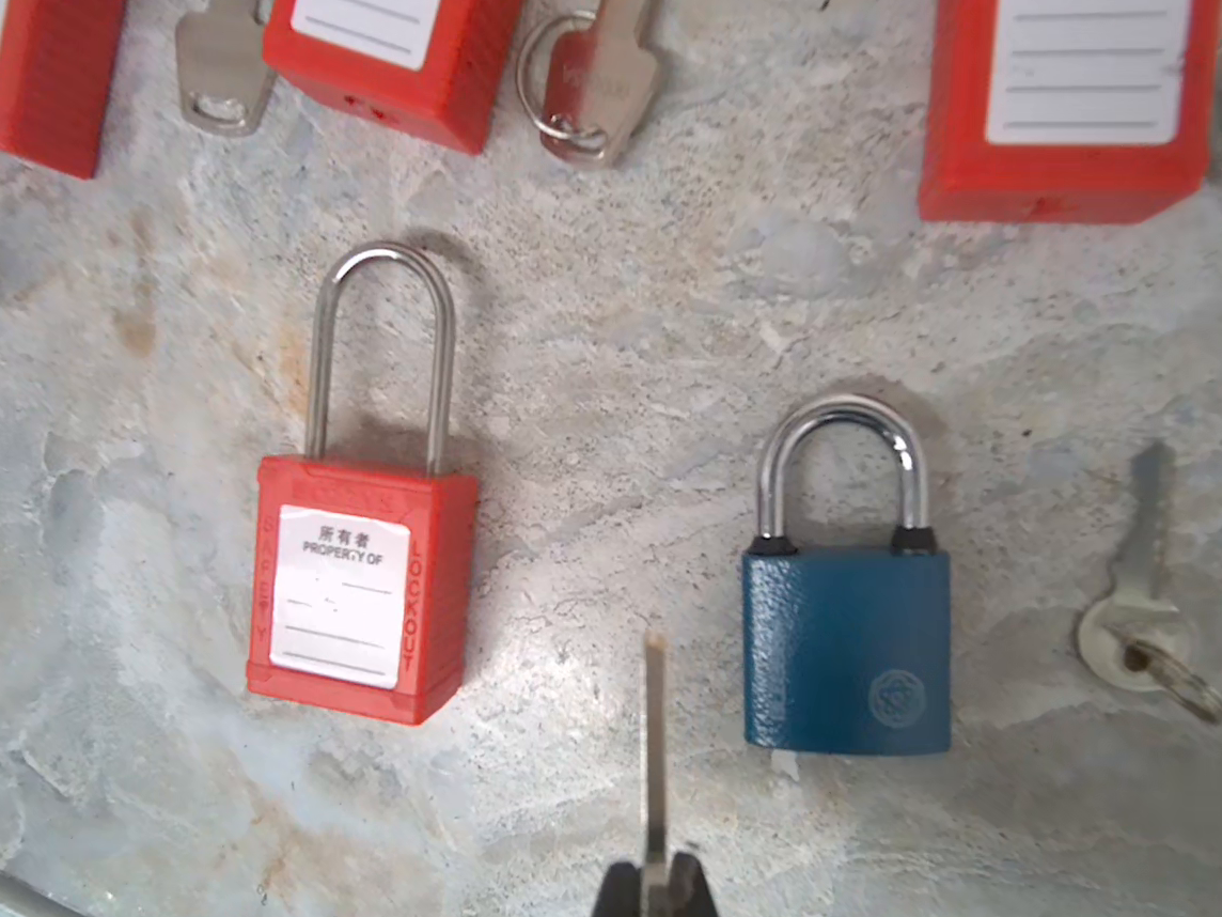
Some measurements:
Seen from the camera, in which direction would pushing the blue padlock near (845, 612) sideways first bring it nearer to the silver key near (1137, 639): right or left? Right.
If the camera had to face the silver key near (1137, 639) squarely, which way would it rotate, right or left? Right.
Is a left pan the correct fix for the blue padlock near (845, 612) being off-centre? No.
